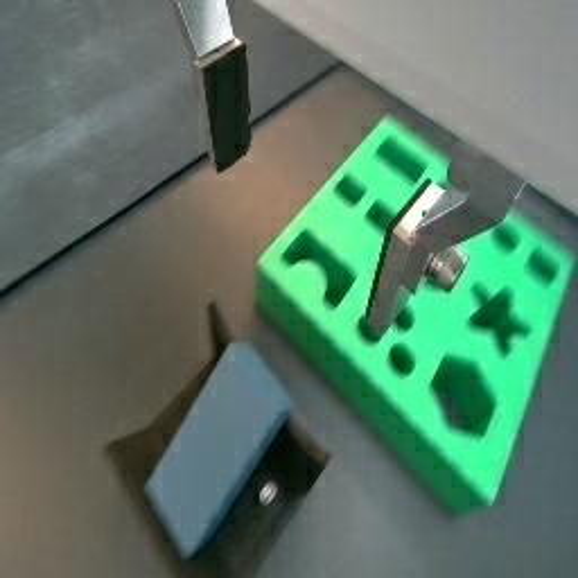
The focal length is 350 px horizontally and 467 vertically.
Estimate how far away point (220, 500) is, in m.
0.226
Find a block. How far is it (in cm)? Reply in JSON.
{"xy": [448, 387], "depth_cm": 32.4}
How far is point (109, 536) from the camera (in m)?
0.259
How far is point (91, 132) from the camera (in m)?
0.357
